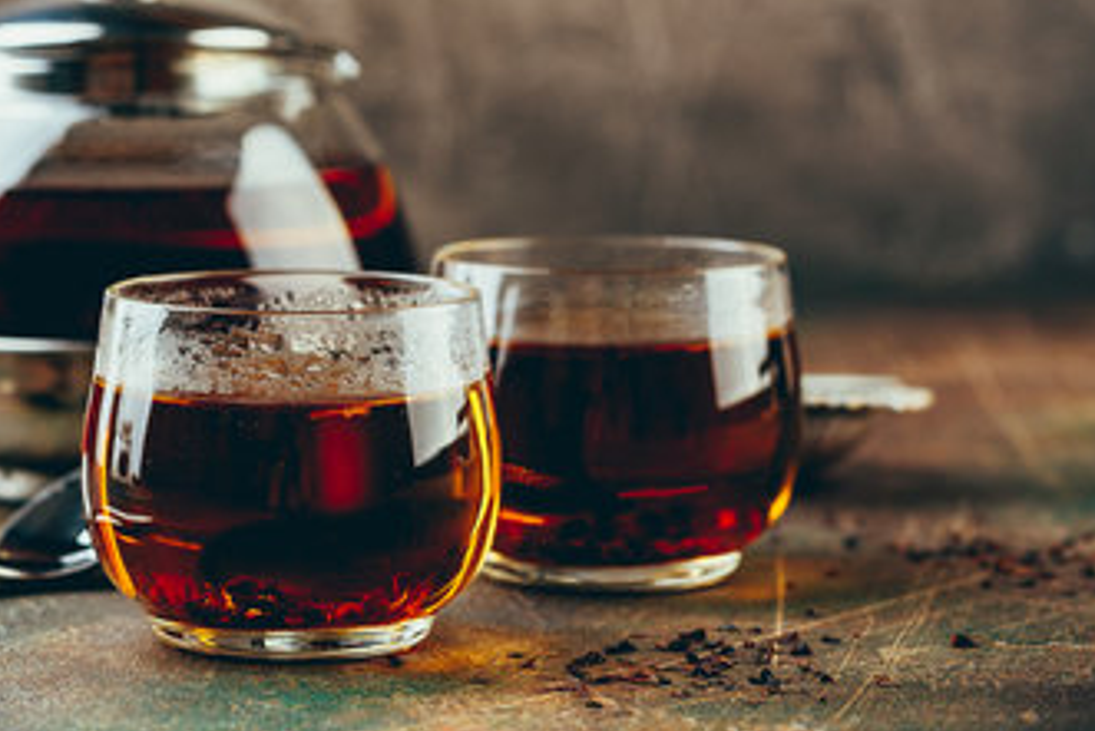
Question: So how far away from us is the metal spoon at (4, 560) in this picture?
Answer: About 67.5 centimeters.

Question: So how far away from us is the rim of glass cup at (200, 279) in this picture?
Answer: About 64.6 centimeters.

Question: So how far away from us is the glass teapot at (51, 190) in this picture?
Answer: About 72.0 centimeters.

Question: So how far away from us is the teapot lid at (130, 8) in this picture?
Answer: About 73.4 centimeters.

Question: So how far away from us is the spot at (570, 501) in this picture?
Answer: About 65.2 centimeters.

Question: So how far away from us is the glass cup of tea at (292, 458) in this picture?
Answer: About 59.8 centimeters.

